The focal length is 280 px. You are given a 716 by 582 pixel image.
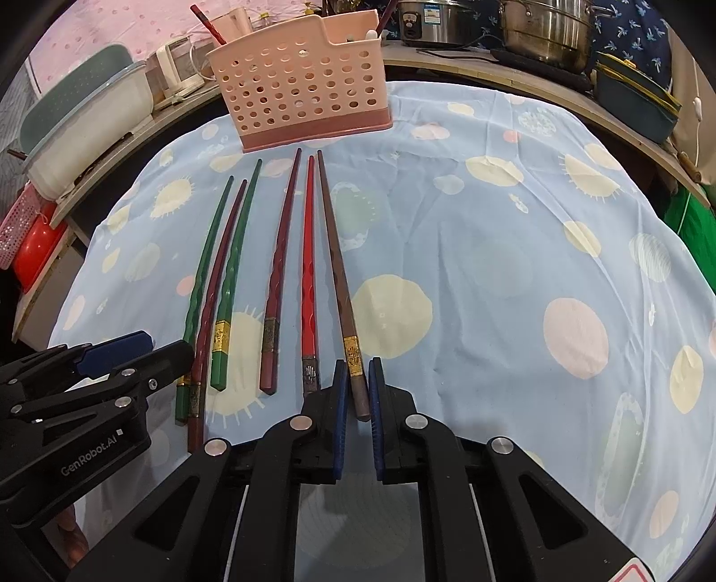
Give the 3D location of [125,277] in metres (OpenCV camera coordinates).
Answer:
(-0.228, -0.023, 0.196)

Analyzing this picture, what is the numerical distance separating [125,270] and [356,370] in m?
0.254

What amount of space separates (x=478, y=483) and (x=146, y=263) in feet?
0.931

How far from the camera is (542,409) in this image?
10.0 cm

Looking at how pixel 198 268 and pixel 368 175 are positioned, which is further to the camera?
pixel 368 175

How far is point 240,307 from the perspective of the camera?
157 mm

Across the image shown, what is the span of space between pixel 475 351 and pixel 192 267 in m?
0.200

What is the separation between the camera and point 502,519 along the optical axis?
4.4cm

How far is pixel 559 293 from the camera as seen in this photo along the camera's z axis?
12.9 cm

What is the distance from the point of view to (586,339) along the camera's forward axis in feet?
0.366

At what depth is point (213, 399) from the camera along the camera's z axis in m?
0.127

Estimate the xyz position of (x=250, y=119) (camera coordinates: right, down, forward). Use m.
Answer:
(-0.126, -0.209, 0.251)

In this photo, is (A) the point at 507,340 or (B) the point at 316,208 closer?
(A) the point at 507,340

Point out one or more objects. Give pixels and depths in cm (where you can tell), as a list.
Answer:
- red basin (35,250)
- bright red chopstick (308,268): 16.1 cm
- pale tub (85,125)
- dark lidded container (635,103)
- pink perforated basket (304,90): 22.1 cm
- brown chopstick (338,268): 15.9 cm

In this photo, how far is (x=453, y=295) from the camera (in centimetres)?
14.0

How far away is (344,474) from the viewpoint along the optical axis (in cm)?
10.1

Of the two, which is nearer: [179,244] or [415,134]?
[179,244]

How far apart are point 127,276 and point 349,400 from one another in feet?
0.794
